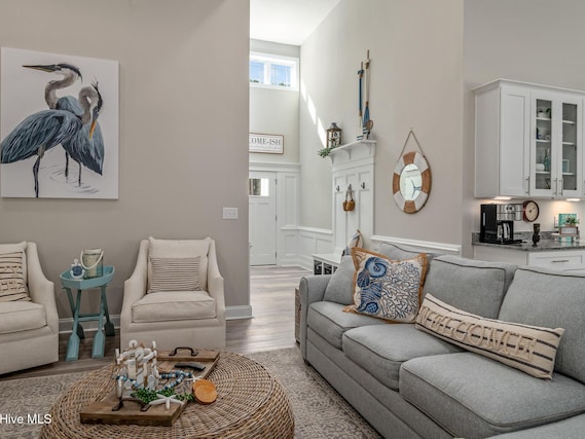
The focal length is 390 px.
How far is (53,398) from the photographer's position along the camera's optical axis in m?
2.45

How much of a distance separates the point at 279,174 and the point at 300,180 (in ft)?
1.55

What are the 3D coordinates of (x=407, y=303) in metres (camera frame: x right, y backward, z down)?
(0.71, -2.45, 0.52)

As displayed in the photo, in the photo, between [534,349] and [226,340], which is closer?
[534,349]

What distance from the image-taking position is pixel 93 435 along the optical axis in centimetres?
137

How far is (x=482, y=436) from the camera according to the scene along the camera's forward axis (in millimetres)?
1406

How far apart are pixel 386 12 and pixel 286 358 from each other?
433 centimetres

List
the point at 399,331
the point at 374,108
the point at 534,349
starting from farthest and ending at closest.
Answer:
the point at 374,108
the point at 399,331
the point at 534,349

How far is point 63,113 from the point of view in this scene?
3.66 meters

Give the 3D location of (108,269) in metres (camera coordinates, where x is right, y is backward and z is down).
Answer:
(-1.68, -3.56, 0.46)

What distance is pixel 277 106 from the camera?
26.3ft

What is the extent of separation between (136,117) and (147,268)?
153cm

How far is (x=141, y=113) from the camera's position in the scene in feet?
12.9

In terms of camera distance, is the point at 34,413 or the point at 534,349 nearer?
the point at 534,349

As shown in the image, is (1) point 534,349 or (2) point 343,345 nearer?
(1) point 534,349

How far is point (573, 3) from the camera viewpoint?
4.35 metres

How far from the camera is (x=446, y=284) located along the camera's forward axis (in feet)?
7.66

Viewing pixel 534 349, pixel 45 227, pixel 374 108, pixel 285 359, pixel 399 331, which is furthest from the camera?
pixel 374 108

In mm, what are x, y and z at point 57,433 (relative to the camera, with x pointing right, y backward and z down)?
(-846, -1400, 768)

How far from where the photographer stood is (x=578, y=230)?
4422 millimetres

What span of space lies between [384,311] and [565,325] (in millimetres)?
993

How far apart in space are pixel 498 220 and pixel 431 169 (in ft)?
2.81

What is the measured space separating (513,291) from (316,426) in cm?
126
